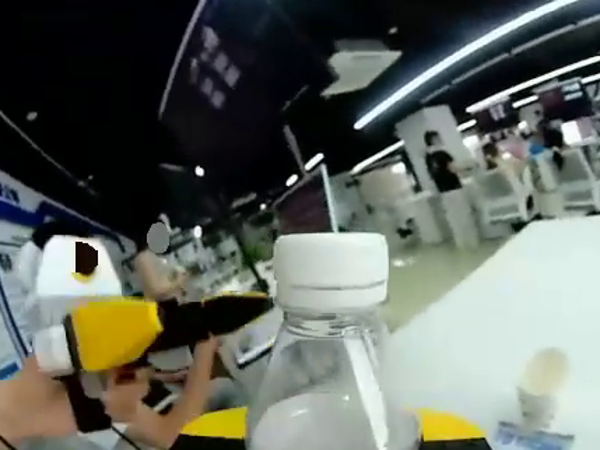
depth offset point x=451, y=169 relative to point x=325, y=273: 3.003 m
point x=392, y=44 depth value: 2.696 m
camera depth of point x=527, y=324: 0.375 m
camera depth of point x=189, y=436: 0.072 m
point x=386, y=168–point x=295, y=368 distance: 5.039 m
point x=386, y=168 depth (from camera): 4.789 m
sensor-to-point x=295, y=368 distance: 0.069 m
